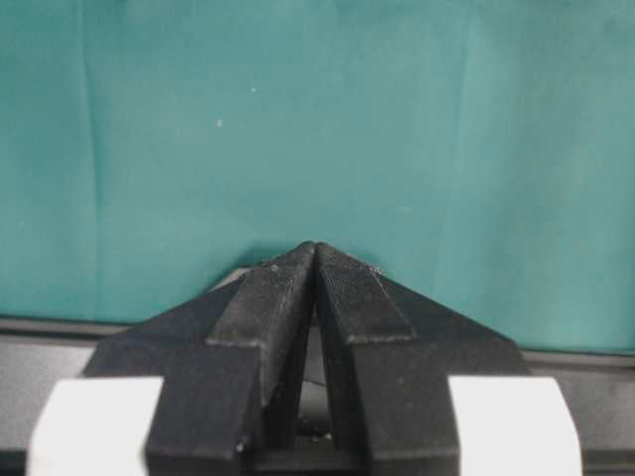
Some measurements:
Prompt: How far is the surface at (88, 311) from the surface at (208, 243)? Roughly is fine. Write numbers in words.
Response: Eleven centimetres.

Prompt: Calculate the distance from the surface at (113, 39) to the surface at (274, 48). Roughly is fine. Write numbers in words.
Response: Ten centimetres.

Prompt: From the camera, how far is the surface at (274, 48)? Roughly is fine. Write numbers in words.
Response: Forty centimetres.

